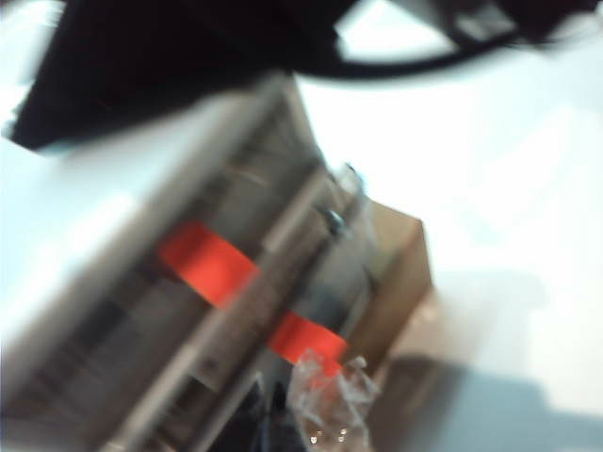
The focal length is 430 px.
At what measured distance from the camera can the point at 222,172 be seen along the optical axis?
4.76 inches

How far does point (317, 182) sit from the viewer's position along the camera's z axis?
0.16 meters

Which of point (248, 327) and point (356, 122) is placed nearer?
point (248, 327)

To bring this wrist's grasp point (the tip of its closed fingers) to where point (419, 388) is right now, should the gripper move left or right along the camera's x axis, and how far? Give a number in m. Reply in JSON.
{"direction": "right", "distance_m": 0.082}

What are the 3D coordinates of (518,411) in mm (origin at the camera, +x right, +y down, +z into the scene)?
(126, 111, 260)

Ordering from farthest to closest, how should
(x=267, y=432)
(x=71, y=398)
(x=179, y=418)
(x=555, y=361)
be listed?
(x=555, y=361), (x=179, y=418), (x=71, y=398), (x=267, y=432)

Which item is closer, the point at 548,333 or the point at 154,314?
the point at 154,314

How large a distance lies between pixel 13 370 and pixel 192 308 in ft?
0.15

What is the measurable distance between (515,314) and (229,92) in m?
0.26

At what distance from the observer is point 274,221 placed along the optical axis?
149mm

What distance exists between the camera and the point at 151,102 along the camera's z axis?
114 mm

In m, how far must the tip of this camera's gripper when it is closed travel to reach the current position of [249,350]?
0.07

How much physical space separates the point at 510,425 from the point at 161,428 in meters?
0.21

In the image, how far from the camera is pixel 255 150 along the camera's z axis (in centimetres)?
12.9

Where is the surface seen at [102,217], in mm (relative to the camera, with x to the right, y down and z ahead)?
(-47, -2, 98)

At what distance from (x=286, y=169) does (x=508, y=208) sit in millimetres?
251

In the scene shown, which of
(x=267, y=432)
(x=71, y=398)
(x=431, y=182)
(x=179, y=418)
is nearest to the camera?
(x=267, y=432)

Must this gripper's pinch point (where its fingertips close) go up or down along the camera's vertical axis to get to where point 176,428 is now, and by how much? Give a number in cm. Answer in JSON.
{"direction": "down", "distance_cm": 3.2}

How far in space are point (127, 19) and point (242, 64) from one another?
1.12 inches

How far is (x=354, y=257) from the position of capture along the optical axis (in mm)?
212

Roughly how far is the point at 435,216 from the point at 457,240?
0.096 ft

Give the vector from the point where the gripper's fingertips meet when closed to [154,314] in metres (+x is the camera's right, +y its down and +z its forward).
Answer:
(-0.034, -0.013, 0.026)

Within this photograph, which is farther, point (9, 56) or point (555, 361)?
point (555, 361)

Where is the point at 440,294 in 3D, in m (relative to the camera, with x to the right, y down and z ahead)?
(0.096, 0.049, 0.314)

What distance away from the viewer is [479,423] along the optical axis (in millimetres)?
262

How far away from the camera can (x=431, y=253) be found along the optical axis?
13.14 inches

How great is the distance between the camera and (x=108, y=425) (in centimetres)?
12.3
